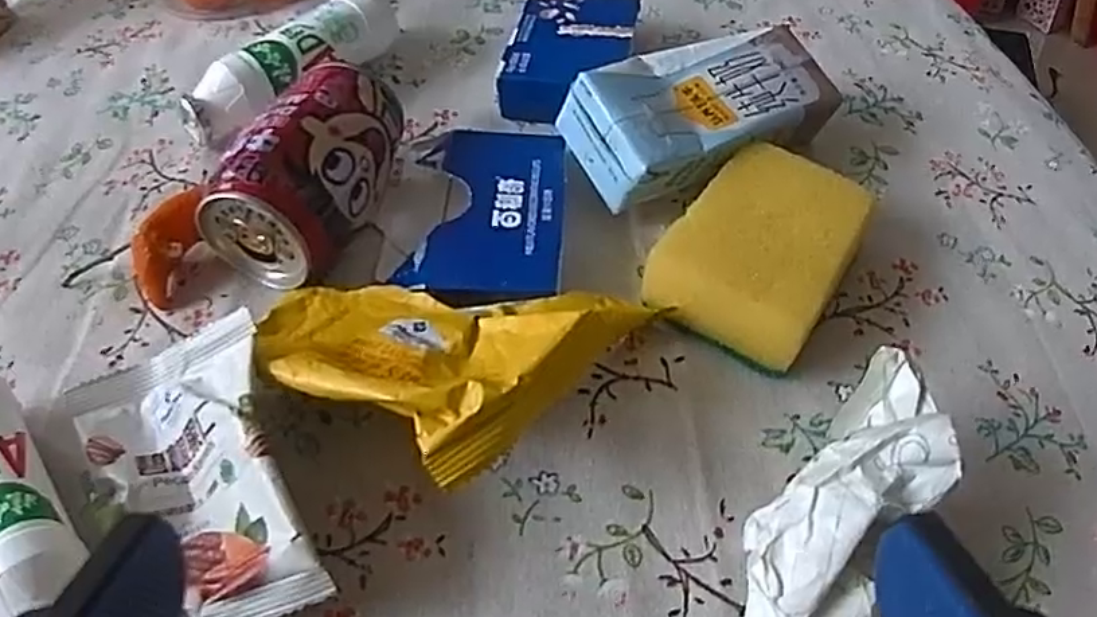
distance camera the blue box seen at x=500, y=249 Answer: 29.6cm
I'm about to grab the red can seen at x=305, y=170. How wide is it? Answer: 5.6cm
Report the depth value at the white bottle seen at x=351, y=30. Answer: 37.8cm
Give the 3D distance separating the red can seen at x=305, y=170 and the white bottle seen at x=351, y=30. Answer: 12.2cm
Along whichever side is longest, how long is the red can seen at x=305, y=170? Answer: 9.3cm
